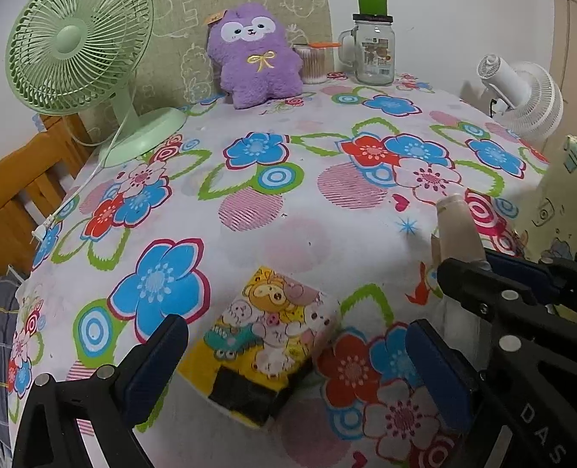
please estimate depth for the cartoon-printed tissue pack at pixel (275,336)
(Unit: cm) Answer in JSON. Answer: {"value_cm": 11.5}
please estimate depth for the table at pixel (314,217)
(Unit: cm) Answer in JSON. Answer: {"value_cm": 19.6}
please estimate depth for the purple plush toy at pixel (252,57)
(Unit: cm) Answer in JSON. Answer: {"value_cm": 33.9}
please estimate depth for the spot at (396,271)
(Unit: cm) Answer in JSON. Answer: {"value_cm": 15.5}
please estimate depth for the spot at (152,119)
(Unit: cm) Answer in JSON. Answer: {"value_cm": 38.1}
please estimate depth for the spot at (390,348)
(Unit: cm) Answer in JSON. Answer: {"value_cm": 12.4}
